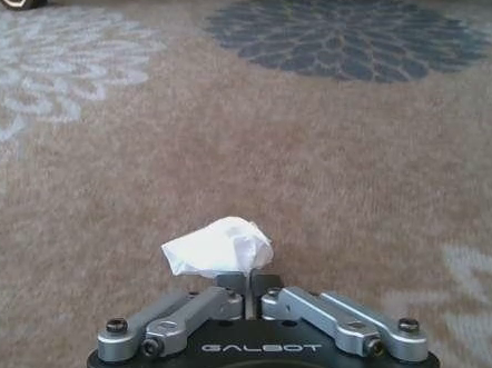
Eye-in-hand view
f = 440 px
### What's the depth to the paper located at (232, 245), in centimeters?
Approximately 20.8 cm.

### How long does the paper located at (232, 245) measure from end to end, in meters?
Approximately 0.048 m.

